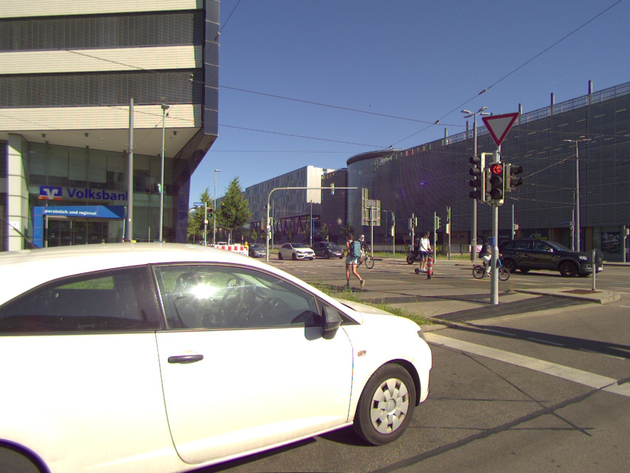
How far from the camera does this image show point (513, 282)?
44.2 feet

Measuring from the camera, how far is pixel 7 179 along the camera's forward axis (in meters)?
26.0

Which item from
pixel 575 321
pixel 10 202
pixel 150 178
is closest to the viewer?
pixel 575 321

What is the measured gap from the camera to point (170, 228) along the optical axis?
33.4 metres

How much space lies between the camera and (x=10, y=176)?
2609cm

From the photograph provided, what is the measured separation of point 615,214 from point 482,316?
62.0 meters

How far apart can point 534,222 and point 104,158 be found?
6358 centimetres

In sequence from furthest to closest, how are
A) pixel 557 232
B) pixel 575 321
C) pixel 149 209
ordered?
pixel 557 232 > pixel 149 209 > pixel 575 321

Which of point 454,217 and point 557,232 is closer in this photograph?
point 557,232

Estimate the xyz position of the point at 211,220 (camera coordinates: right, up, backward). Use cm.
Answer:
(-1200, 178, -4415)

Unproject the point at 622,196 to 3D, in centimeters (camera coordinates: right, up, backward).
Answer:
(4216, 523, -5509)

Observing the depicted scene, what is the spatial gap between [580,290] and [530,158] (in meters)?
65.3

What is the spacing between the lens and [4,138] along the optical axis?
2768 cm

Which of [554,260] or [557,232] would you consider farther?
[557,232]

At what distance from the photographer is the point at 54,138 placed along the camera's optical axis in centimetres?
2797

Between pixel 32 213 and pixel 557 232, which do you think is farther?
pixel 557 232

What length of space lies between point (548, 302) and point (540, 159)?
64.9 meters

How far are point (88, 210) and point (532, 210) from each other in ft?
212

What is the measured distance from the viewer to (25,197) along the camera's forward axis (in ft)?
92.0

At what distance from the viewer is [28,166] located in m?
28.4

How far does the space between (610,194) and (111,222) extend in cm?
6406

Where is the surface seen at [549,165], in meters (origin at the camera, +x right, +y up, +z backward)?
(37.29, 10.86, -63.49)

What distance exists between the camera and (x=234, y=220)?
3607cm
